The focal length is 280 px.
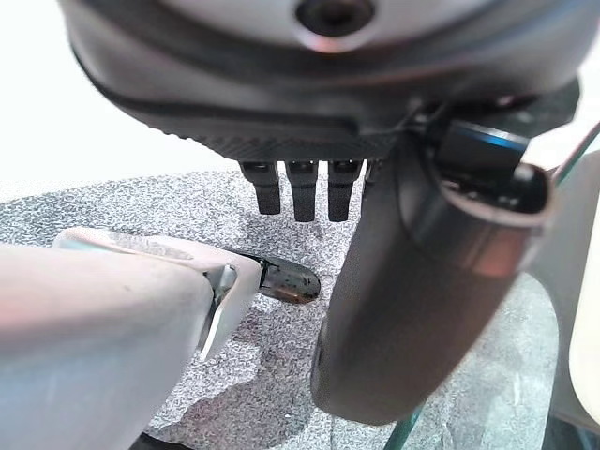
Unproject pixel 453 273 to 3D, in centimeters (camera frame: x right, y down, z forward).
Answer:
(2.7, 0.7, 5.6)

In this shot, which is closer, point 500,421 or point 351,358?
point 351,358

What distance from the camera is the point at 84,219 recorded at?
0.43m

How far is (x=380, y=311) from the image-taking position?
67mm

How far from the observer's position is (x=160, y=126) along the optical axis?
63 mm

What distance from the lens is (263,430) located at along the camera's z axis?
43.8 cm

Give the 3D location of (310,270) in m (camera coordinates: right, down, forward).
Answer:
(-0.006, 0.057, 0.483)

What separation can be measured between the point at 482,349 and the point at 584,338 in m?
0.42

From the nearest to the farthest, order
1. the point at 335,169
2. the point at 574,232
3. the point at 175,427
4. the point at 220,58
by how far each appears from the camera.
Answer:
1. the point at 220,58
2. the point at 335,169
3. the point at 574,232
4. the point at 175,427

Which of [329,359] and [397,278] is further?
[329,359]

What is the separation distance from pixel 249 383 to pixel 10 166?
0.49 metres

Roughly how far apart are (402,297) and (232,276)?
0.18 meters

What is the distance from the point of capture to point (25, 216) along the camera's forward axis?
411 millimetres

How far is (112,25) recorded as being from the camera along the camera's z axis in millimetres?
44

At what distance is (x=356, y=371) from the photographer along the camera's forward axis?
0.264ft

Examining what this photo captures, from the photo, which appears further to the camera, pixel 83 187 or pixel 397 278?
pixel 83 187

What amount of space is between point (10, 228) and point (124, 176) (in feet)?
0.54

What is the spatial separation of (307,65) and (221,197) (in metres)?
0.46

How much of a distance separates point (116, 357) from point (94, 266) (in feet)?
0.12

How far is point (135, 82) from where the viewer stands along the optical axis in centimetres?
5.3

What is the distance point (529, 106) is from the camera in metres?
0.05

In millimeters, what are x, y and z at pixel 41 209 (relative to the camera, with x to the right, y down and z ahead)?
(-404, -41, 419)

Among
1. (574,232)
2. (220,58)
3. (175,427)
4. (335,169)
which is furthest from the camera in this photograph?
(175,427)
